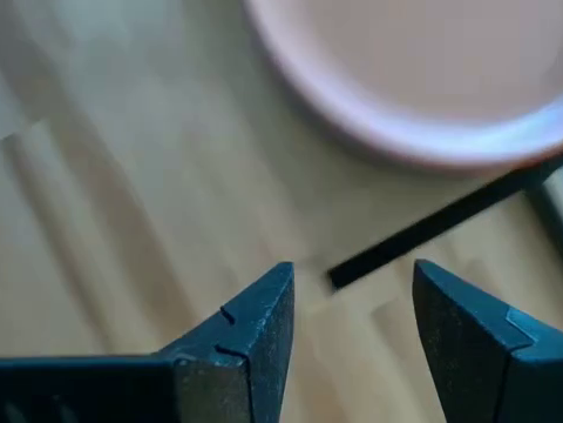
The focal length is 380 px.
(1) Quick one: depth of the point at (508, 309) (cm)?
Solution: 7.1 centimetres
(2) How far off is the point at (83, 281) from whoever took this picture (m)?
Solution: 0.353 metres
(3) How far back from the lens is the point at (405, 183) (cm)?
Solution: 34.7 centimetres
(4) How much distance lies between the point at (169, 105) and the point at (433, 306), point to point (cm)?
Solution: 33.0 centimetres
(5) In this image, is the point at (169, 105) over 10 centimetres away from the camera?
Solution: Yes
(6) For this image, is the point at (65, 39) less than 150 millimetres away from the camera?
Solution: No
